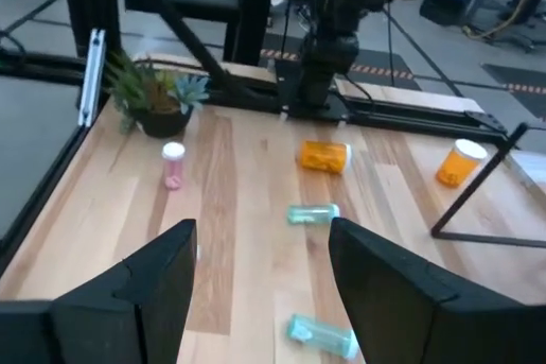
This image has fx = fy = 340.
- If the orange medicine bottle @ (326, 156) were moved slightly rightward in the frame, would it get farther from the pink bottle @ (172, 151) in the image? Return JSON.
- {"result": "yes"}
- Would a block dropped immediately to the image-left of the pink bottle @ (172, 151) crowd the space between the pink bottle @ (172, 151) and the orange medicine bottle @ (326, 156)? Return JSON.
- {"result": "no"}
